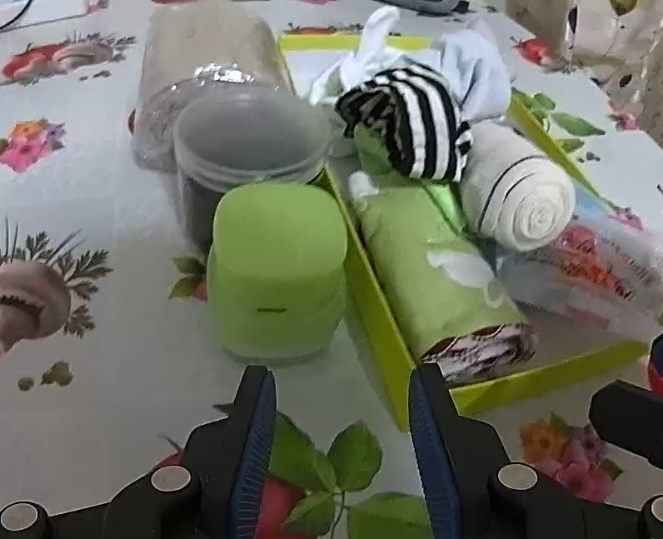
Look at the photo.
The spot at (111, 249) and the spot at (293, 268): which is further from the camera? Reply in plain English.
The spot at (111, 249) is farther.
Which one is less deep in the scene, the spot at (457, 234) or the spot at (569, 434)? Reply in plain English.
The spot at (569, 434) is the nearer one.
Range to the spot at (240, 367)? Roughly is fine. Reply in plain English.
It's about 21 centimeters away.
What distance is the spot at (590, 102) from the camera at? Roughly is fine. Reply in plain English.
Looks like 41 centimeters.
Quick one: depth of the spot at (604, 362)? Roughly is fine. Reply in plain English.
21 centimeters from the camera.
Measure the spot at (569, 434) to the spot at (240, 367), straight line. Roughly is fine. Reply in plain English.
They're about 15 centimeters apart.
